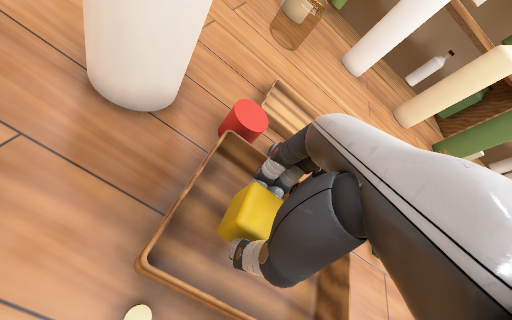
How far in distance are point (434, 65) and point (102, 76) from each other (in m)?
1.940

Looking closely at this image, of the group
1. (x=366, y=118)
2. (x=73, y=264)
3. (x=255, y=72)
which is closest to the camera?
(x=73, y=264)

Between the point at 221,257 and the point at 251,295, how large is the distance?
0.058 meters

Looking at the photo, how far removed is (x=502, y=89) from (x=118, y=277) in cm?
233.1

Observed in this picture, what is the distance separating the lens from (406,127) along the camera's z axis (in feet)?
3.017

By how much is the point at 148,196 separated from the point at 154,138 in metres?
0.080

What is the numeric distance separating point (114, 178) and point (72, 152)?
0.159 ft

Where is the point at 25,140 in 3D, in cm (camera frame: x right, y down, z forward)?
(-22.7, -1.9, 20.6)

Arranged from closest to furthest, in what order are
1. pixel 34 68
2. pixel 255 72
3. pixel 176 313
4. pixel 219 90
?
pixel 176 313 → pixel 34 68 → pixel 219 90 → pixel 255 72

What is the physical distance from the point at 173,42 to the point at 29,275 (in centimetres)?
23.7

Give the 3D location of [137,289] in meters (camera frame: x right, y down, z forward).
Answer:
(-0.113, 0.124, 0.200)

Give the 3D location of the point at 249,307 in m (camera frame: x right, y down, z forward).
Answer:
(-0.008, 0.171, 0.243)

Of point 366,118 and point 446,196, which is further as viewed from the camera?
point 366,118

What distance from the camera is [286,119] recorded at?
0.461 m

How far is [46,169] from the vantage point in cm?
20.5

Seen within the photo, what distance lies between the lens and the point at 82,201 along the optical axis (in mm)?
208

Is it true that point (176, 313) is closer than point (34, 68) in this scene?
Yes

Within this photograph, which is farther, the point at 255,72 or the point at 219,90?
the point at 255,72

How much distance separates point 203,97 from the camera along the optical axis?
36.2 cm

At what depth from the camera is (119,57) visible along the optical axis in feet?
0.696

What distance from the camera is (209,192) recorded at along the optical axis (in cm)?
28.2

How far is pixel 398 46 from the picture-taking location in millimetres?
1899

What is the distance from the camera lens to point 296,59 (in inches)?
25.46
